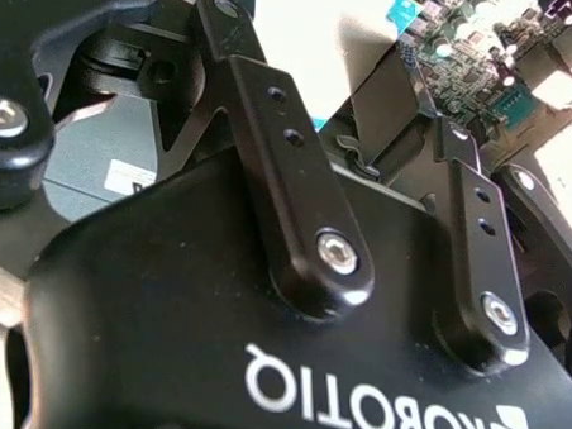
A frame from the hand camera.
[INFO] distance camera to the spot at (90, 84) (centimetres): 9.3
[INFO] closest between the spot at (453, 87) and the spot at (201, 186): spot at (201, 186)
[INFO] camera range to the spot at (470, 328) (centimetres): 6.8
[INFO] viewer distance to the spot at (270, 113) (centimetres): 7.5
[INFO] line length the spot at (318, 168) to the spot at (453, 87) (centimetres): 25.5
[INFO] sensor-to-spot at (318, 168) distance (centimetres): 7.2
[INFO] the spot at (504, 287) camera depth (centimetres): 7.6
